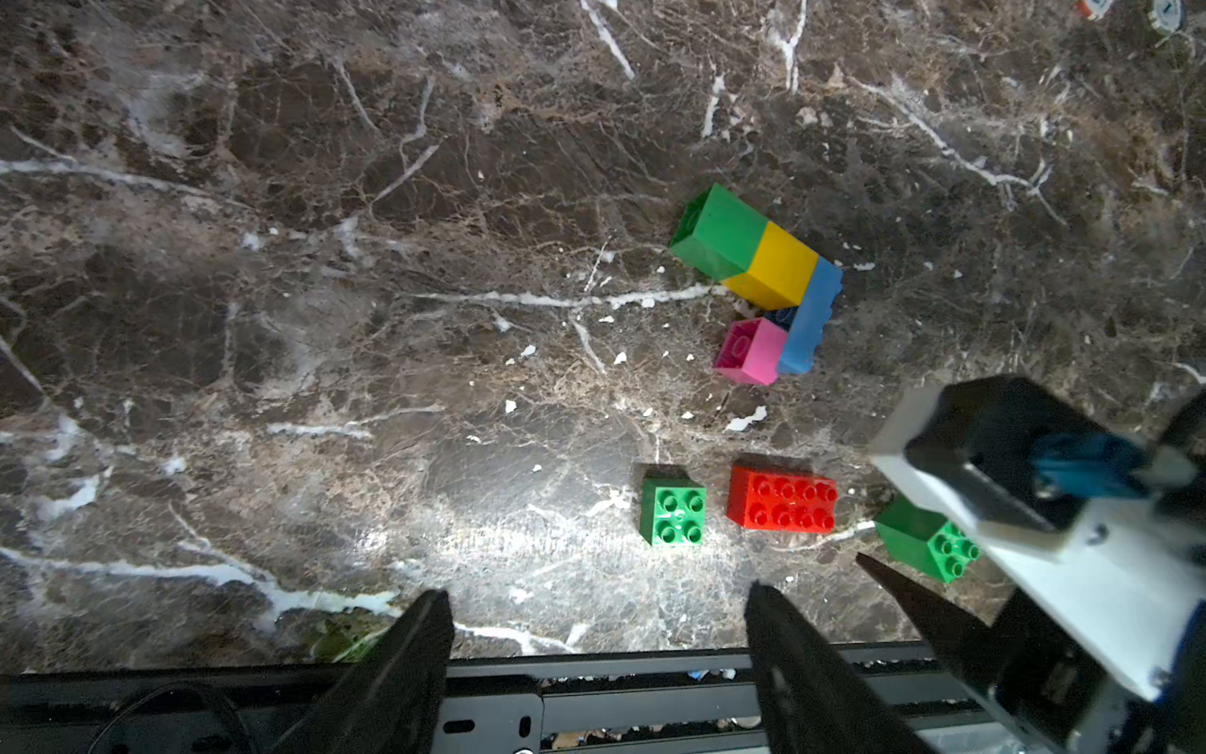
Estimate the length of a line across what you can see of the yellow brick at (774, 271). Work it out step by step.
Real span ≈ 3.7 cm
Endpoints: (754, 257), (805, 293)
Apparent span = sqrt((805 - 754)^2 + (293 - 257)^2) = 62 px
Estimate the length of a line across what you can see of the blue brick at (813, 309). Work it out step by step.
Real span ≈ 6.6 cm
Endpoints: (790, 373), (831, 263)
Apparent span = sqrt((831 - 790)^2 + (373 - 263)^2) = 117 px
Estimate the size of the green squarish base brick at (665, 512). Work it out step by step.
Real span ≈ 3.6 cm
Endpoints: (641, 511), (704, 514)
Apparent span = sqrt((704 - 641)^2 + (514 - 511)^2) = 63 px
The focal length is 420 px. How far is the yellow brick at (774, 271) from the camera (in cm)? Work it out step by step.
Distance from the camera = focal length * real span / apparent span = 420 * 3.7 / 62 = 25.1 cm
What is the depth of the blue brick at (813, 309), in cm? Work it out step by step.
Distance from the camera = focal length * real span / apparent span = 420 * 6.6 / 117 = 23.7 cm
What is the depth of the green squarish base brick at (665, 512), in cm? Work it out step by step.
Distance from the camera = focal length * real span / apparent span = 420 * 3.6 / 63 = 24.0 cm
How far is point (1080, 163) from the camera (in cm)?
34.3
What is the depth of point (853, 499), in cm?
29.2
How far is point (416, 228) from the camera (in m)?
0.22
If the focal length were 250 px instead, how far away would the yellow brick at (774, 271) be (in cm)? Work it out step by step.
Distance from the camera = focal length * real span / apparent span = 250 * 3.7 / 62 = 14.9 cm
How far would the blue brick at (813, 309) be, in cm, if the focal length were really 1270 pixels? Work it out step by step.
Distance from the camera = focal length * real span / apparent span = 1270 * 6.6 / 117 = 71.6 cm
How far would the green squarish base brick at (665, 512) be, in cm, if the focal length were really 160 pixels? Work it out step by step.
Distance from the camera = focal length * real span / apparent span = 160 * 3.6 / 63 = 9.1 cm
